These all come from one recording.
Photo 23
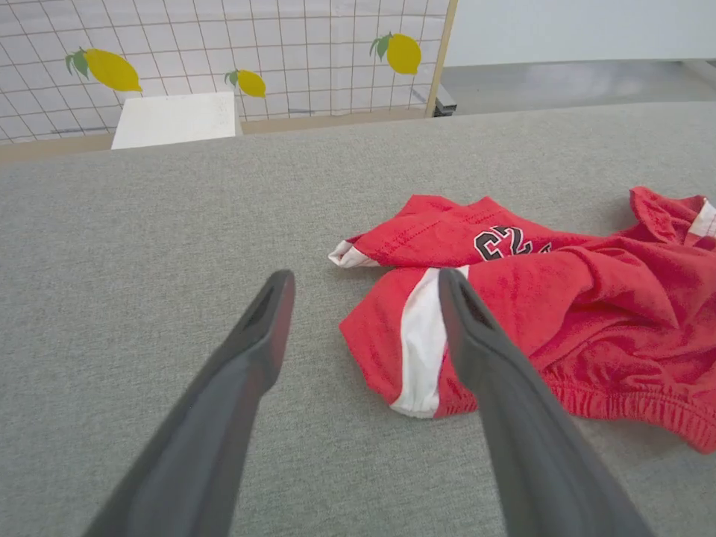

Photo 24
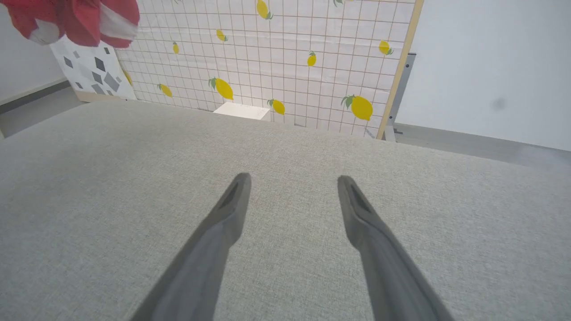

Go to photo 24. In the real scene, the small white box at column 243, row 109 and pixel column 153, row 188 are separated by 0.734m, point to point.
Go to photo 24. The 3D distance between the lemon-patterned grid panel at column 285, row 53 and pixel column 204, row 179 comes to 0.670m.
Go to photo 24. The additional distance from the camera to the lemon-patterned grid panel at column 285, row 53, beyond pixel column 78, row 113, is 0.342m.
